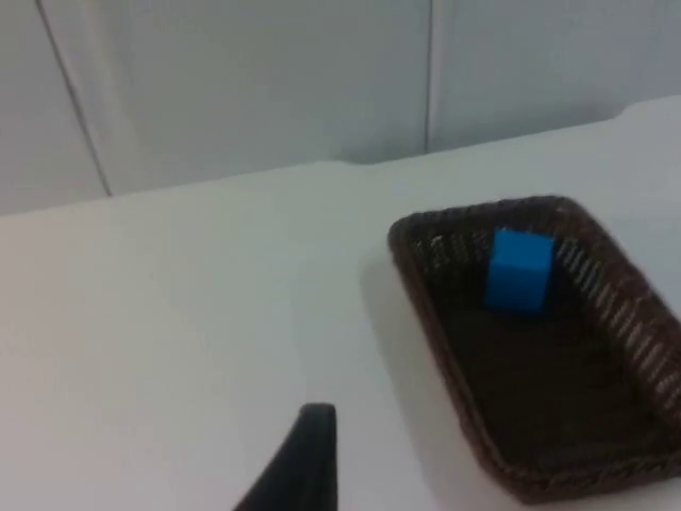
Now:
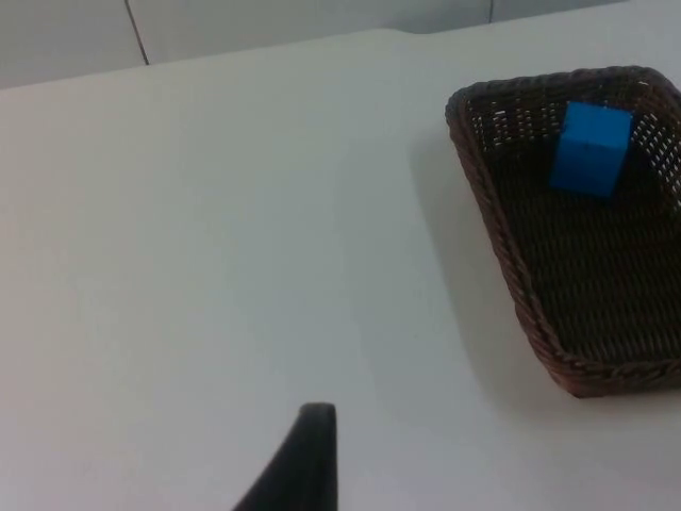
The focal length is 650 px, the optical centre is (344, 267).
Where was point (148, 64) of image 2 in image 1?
[110, 196]
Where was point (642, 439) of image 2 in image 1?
out of view
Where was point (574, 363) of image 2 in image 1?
[514, 474]
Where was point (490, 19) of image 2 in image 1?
[425, 149]
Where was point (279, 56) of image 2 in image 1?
[234, 186]
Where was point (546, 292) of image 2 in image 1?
[487, 405]
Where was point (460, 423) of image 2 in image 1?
out of view
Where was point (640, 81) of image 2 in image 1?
[557, 209]
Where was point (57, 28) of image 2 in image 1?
[23, 163]
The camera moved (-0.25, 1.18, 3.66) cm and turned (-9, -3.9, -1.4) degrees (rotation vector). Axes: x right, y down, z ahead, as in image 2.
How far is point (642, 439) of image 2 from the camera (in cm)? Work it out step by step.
In image 1: out of view, so can't triangulate
Estimated depth: about 41.8 cm
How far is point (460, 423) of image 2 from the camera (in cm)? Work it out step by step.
In image 1: out of view, so can't triangulate
Estimated depth: about 43.2 cm
